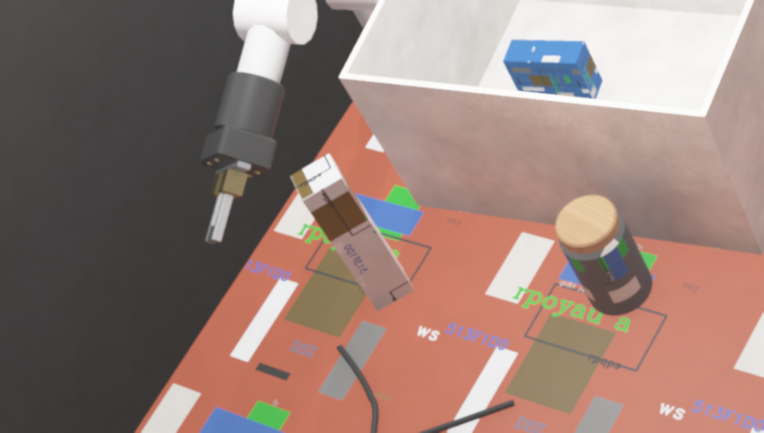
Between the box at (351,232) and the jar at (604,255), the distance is 27 centimeters.
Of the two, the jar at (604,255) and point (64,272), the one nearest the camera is the jar at (604,255).
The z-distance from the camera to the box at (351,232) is 203 centimeters.
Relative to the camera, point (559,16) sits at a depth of 228 centimeters.
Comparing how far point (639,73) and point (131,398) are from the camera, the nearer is point (639,73).
